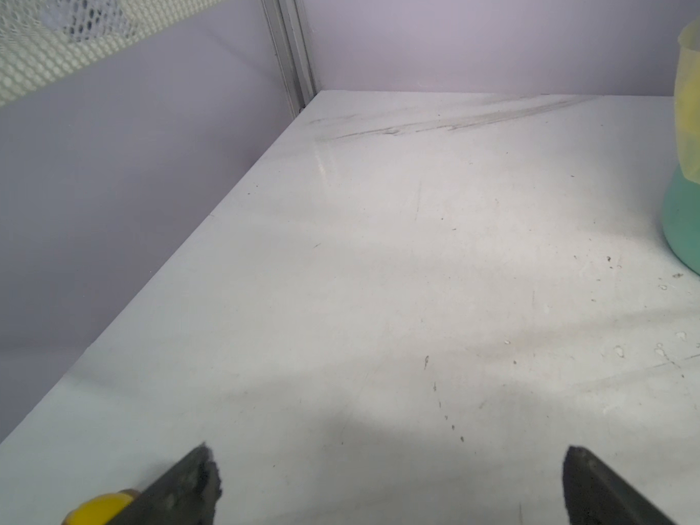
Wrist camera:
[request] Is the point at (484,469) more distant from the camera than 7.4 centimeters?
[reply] Yes.
